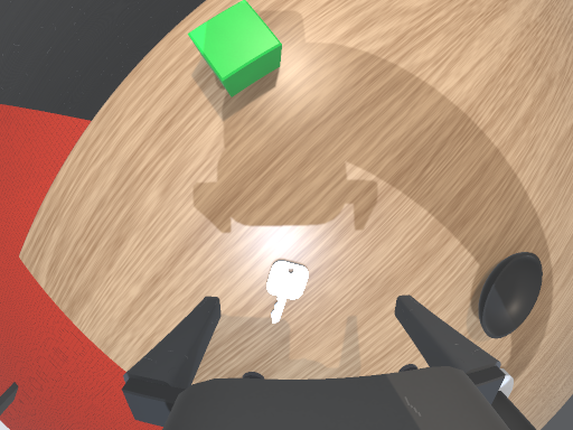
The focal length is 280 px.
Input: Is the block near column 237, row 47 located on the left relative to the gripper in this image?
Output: Yep
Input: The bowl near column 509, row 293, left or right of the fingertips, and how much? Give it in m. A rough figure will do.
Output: Right: 0.22 m
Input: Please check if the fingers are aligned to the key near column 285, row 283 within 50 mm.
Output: Yep
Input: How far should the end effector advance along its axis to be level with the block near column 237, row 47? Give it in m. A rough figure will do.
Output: 0.04 m
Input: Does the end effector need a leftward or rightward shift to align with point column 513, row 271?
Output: Right
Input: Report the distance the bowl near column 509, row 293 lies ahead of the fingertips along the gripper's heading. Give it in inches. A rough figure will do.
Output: 3 in
